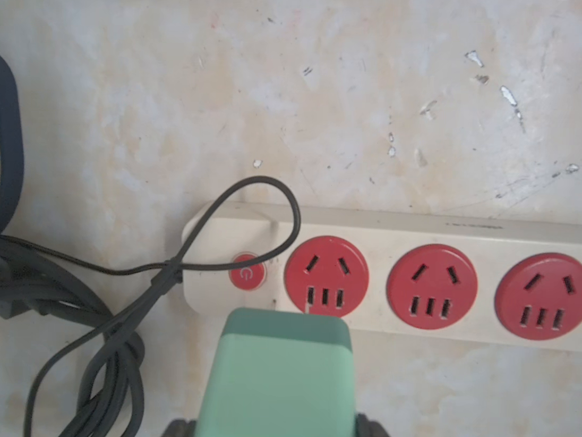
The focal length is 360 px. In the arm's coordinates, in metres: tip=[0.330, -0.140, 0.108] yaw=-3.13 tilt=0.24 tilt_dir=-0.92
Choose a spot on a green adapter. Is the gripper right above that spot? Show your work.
Green adapter: pixel (277, 375)
Going straight down, the gripper lands at: (263, 428)
Offset right in the picture ≈ 0.003 m
Offset up in the picture ≈ 0.013 m
Picture right, in the arm's axes = (cos(yaw), sin(yaw)) = (cos(-3.13), sin(-3.13)) = (-1.000, -0.012)
Picture up, in the arm's axes = (-sin(yaw), cos(yaw)) = (0.012, -1.000)
Move = offset right * picture right + offset up * picture up = 0.003 * (-1.000, -0.012) + 0.013 * (0.012, -1.000) = (-0.003, -0.013) m
Target = tip + move = (0.330, -0.140) + (-0.003, -0.013) = (0.327, -0.153) m
Distance to move = sqrt((-0.003)^2 + (-0.013)^2) = 0.013 m
Lined up (within 0.02 m)? 0.013 < 0.02, so yes
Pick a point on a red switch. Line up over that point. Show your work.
Red switch: pixel (247, 273)
Going straight down, the gripper lands at: (263, 428)
Offset right in the picture ≈ -0.017 m
Offset up in the picture ≈ 0.011 m
Picture right, in the arm's axes = (cos(yaw), sin(yaw)) = (cos(-3.13), sin(-3.13)) = (-1.000, -0.012)
Picture up, in the arm's axes = (-sin(yaw), cos(yaw)) = (0.012, -1.000)
Move = offset right * picture right + offset up * picture up = -0.017 * (-1.000, -0.012) + 0.011 * (0.012, -1.000) = (0.017, -0.011) m
Target = tip + move = (0.330, -0.140) + (0.017, -0.011) = (0.347, -0.151) m
Distance to move = sqrt(0.017^2 + (-0.011)^2) = 0.02025 m
Lined up already (within 0.02 m)? 0.02025 >= 0.02, so no
